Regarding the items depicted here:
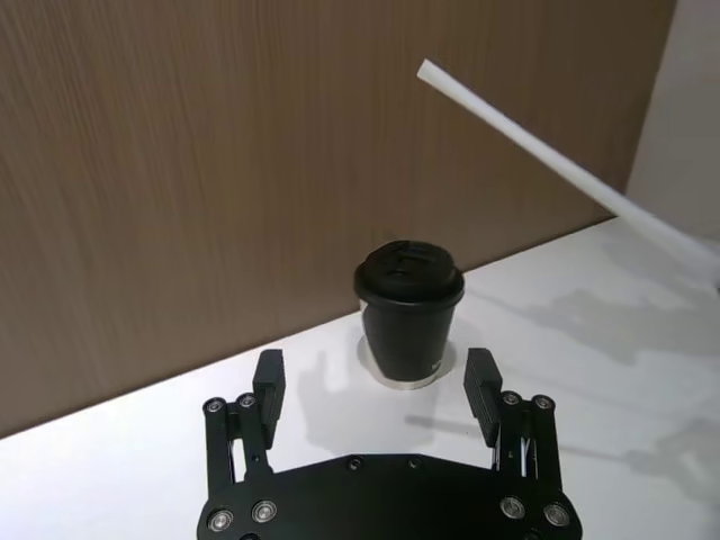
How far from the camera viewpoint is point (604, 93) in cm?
57.0

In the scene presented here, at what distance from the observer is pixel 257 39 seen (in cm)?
32.5

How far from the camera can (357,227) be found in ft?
1.436

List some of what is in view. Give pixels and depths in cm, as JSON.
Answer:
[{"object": "cup", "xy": [408, 311], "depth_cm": 33.1}]

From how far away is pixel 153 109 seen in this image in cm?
30.5

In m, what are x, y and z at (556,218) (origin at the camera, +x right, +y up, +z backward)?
(0.275, 0.074, -0.614)

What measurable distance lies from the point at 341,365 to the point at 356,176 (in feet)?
0.571

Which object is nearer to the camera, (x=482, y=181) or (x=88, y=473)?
(x=88, y=473)

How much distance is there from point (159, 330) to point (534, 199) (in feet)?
1.533

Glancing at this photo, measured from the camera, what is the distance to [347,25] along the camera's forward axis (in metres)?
0.356

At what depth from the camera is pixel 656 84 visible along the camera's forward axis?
0.629m

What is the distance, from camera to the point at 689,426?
31.0 cm

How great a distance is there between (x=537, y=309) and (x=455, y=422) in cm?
18.0

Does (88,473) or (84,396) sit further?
(84,396)

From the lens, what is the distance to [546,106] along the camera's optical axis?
51.8 centimetres

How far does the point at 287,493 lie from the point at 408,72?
1.249 feet

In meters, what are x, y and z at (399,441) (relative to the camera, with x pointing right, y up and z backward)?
(0.029, -0.122, -0.317)

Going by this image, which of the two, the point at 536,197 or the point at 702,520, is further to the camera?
the point at 536,197
